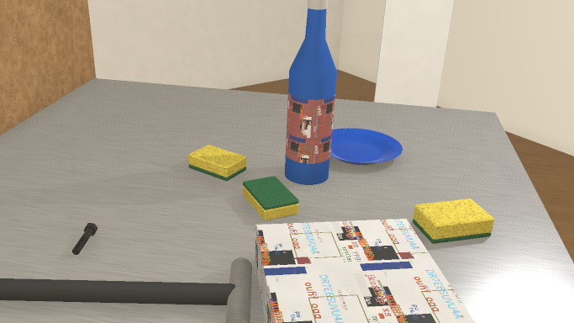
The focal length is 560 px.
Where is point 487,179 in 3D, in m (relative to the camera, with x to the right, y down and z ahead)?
(0.347, 0.031, 0.988)

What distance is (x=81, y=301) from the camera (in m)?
0.637

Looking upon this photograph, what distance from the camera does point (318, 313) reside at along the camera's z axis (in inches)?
22.36

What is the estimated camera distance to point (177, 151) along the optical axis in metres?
1.037

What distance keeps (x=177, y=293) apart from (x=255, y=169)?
1.247 feet

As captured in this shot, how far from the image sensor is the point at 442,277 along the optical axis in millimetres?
632

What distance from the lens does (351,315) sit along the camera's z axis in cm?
56.7

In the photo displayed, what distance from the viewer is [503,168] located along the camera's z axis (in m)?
1.031

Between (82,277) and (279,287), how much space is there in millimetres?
260

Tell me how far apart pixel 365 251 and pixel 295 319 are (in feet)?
0.492

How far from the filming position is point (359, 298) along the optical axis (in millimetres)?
593

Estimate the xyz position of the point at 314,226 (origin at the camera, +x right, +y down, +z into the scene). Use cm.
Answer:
(3.5, 8.3, 71.8)

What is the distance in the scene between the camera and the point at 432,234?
2.595 feet

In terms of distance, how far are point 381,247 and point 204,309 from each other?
0.224 meters
